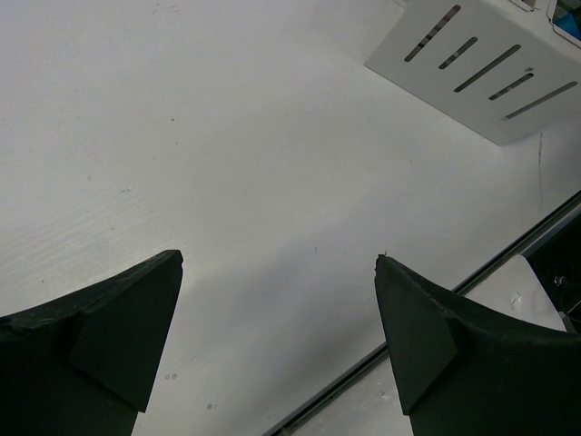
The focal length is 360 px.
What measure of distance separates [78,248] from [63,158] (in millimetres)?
77

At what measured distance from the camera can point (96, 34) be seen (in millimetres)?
319

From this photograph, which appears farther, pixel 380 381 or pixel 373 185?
pixel 373 185

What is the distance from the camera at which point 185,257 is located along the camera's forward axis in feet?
1.00

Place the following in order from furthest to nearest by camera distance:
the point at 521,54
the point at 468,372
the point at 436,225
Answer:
the point at 436,225 > the point at 521,54 > the point at 468,372

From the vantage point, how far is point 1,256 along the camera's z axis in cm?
27.2

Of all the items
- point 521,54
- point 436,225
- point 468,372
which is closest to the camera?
point 468,372

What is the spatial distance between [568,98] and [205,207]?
34.1 cm

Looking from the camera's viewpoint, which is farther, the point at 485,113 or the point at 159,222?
the point at 485,113

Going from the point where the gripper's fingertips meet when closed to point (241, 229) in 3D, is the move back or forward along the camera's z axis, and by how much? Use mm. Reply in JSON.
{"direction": "forward", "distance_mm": 173}

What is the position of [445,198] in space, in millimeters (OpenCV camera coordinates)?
(166, -25, 382)

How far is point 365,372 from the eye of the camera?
326 millimetres

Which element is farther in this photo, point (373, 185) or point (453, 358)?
point (373, 185)

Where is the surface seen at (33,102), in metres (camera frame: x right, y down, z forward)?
(-0.216, -0.100, 0.296)

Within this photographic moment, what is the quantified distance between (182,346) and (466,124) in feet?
1.23

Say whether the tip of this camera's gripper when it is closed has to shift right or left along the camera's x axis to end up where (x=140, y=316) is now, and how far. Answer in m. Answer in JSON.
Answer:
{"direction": "left", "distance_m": 0.041}

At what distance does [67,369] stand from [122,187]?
254 millimetres

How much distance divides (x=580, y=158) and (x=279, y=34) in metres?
0.40

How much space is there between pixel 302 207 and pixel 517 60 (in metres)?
0.23

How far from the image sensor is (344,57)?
14.99 inches

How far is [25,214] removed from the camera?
0.28 meters

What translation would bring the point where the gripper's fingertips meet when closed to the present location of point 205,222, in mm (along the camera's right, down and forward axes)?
(-69, -15, 166)

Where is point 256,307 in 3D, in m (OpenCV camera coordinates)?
(-0.030, 0.076, 0.314)

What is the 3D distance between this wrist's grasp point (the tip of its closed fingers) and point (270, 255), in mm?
176

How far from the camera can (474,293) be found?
0.37 m

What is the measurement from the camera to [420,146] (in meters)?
0.39

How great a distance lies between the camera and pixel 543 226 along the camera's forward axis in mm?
407
